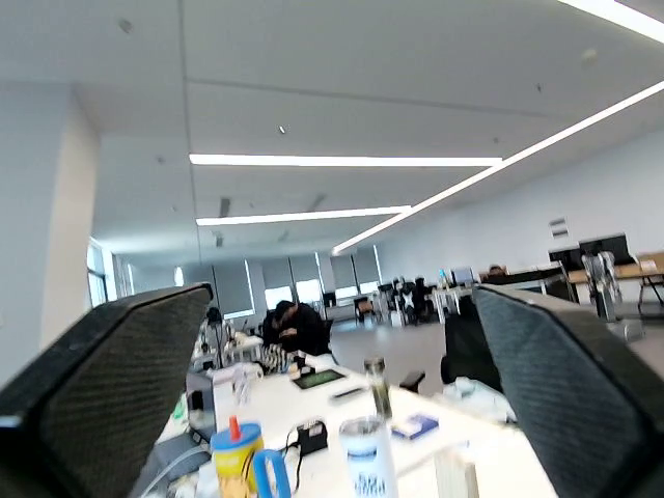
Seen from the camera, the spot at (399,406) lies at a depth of 97.0 cm.
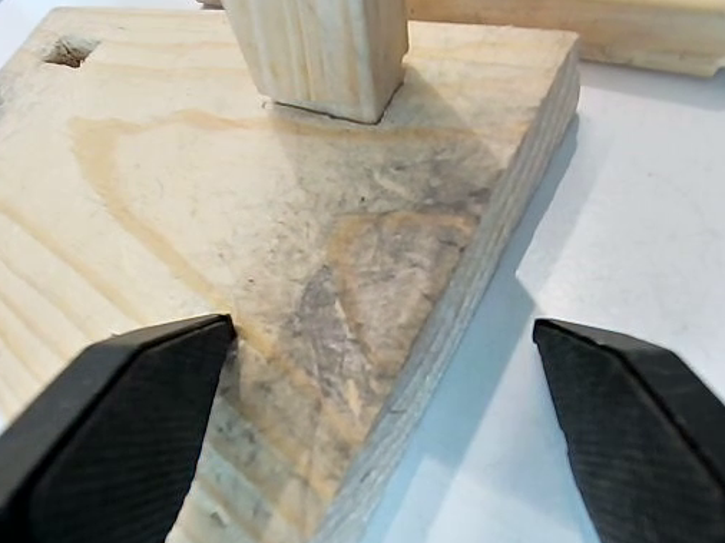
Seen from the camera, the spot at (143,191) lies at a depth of 12.7 cm.
